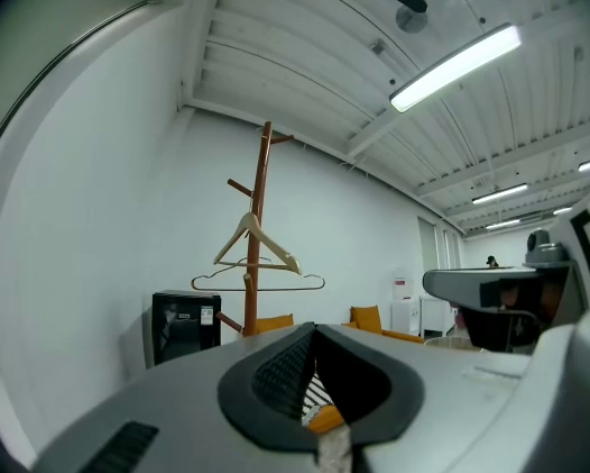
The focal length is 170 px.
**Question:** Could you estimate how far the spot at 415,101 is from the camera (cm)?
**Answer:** 98.5

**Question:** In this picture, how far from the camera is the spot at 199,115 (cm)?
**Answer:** 145.0

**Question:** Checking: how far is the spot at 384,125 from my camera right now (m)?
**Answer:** 1.486

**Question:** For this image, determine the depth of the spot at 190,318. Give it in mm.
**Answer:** 813

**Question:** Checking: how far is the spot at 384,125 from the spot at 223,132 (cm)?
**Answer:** 168.5

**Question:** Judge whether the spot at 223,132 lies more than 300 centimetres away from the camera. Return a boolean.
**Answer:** false

